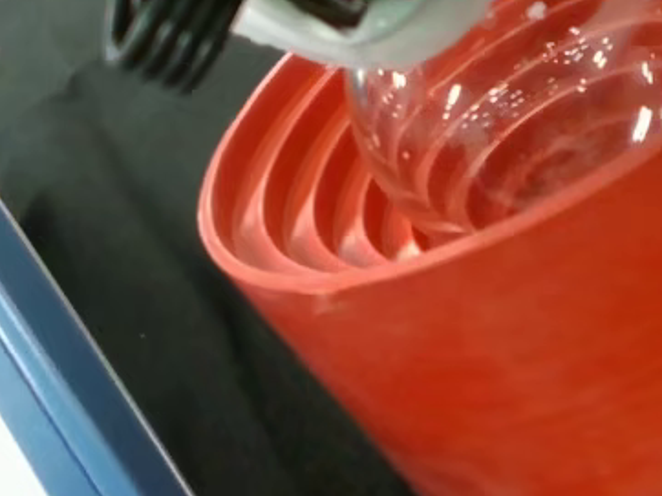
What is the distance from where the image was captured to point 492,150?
13.8 centimetres

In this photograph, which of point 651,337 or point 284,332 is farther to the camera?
point 284,332

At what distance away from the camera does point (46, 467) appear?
0.444 feet

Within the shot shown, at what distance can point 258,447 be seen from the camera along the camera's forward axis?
0.615 ft

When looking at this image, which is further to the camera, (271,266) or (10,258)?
(10,258)

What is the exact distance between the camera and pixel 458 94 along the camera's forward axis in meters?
0.140

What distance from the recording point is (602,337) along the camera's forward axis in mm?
109

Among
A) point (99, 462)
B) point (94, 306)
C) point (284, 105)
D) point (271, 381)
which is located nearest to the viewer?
point (99, 462)

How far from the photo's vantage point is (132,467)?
134 millimetres

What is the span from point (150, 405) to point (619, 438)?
0.122m

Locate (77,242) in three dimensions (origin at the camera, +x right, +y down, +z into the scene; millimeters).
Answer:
(-68, -1, 310)

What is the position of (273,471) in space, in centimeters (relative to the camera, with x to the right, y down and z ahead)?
(-0.9, 3.6, 18.0)

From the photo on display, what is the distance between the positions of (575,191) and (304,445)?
9.2 cm

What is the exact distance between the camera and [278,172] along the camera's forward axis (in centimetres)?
16.2

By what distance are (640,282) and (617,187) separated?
0.036 ft

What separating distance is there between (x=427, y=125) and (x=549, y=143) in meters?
0.016

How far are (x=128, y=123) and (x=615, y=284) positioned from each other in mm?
280

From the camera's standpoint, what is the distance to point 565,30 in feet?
0.451

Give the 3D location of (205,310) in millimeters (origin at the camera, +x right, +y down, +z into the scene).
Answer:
(-26, 13, 238)

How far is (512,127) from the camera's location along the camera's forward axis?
0.453ft

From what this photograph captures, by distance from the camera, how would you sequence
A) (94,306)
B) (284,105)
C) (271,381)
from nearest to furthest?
(284,105) < (271,381) < (94,306)

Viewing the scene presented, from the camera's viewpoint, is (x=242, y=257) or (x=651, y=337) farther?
(x=242, y=257)
